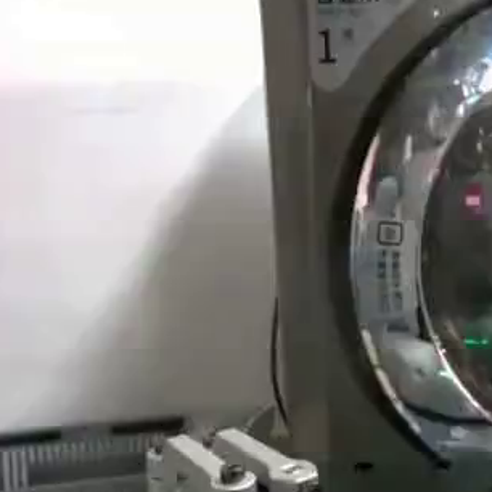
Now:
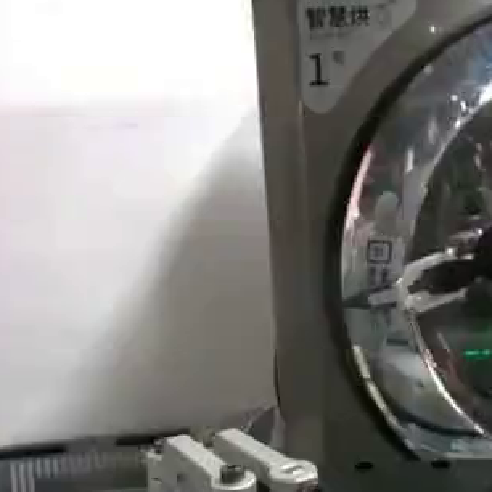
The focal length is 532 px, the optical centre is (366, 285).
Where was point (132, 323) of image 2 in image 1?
[128, 310]
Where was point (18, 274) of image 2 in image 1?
[12, 259]
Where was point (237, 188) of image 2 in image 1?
[235, 175]
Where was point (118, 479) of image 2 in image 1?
[113, 466]
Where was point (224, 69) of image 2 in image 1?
[223, 53]
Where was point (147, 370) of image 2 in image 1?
[142, 358]
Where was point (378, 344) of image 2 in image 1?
[380, 331]
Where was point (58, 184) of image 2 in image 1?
[54, 167]
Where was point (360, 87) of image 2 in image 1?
[369, 66]
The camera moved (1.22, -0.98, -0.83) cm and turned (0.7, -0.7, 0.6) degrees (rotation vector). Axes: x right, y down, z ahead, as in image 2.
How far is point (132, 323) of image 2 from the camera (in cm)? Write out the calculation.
In image 1: (128, 310)
Lens distortion: small
Corrected for the turn = (128, 310) rotated by (-0.7, 0.7, -0.6) degrees = (136, 319)
Parallax in x = 136 - 132 = 4 px, too small to triangulate
Depth by eye ≈ 116.0 cm
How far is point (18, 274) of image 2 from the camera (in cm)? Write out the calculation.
In image 1: (12, 259)
Lens distortion: small
Corrected for the turn = (12, 259) rotated by (-0.7, 0.7, -0.6) degrees = (21, 269)
Parallax in y = 269 - 274 = -5 px, too small to triangulate
Depth by eye ≈ 113.7 cm
